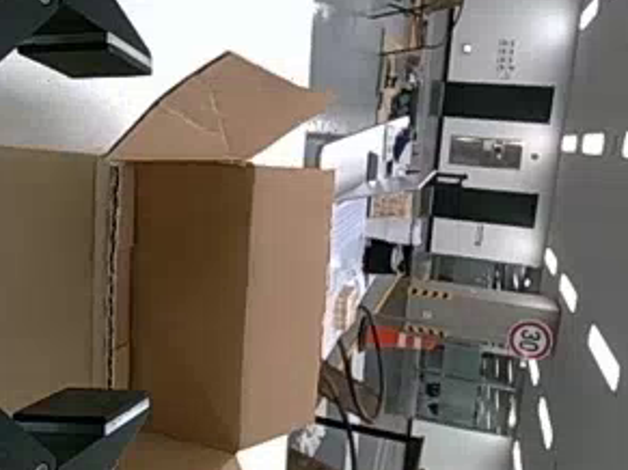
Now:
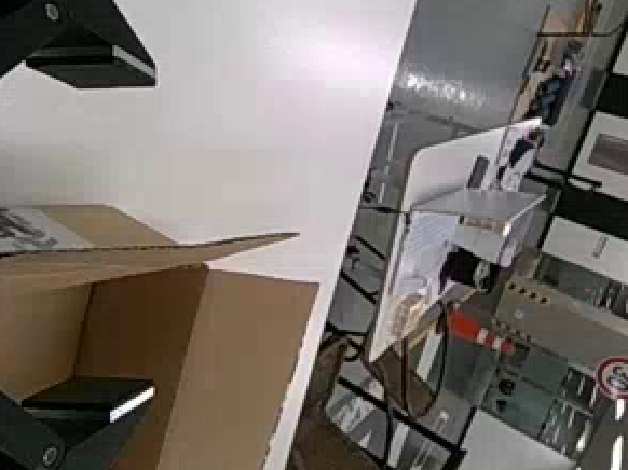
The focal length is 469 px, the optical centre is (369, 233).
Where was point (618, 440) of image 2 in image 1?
[541, 402]
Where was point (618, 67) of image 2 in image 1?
[451, 76]
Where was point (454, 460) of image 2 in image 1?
[413, 448]
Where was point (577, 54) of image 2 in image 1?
[417, 67]
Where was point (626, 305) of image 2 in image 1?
[514, 281]
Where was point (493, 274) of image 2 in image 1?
[407, 257]
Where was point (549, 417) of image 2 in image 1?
[478, 404]
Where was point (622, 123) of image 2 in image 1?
[467, 123]
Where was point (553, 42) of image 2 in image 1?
[394, 59]
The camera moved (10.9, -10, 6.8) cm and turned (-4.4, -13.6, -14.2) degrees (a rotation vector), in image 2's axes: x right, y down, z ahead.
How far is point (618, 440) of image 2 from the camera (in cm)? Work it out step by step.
In image 1: (541, 402)
Lens distortion: small
With the camera's turn undone = (541, 402) rotated by (4.4, 13.6, 14.2) degrees = (624, 433)
Shift in y = 433 − 440 = -7 px, too small to triangulate
Estimated depth ≈ 810.9 cm
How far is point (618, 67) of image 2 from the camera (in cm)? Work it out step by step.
In image 1: (451, 76)
Lens distortion: small
With the camera's turn undone = (451, 76) rotated by (4.4, 13.6, 14.2) degrees = (623, 62)
Shift in x = 623 − 618 = 5 px, too small to triangulate
Estimated depth ≈ 921.4 cm
